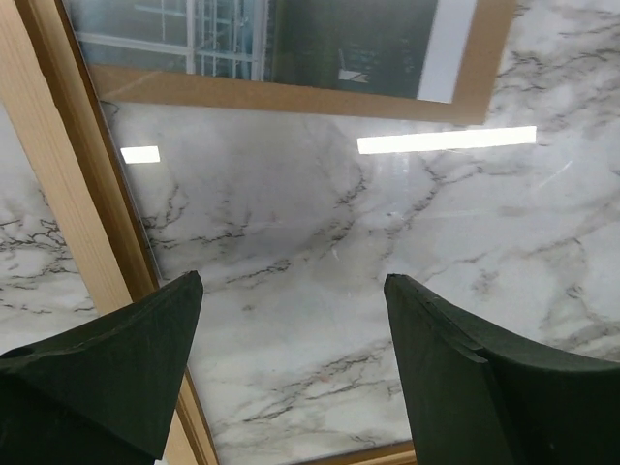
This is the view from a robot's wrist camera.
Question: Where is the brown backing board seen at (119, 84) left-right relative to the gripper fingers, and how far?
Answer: 2.5 inches left

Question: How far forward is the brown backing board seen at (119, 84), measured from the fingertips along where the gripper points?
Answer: 1.8 inches

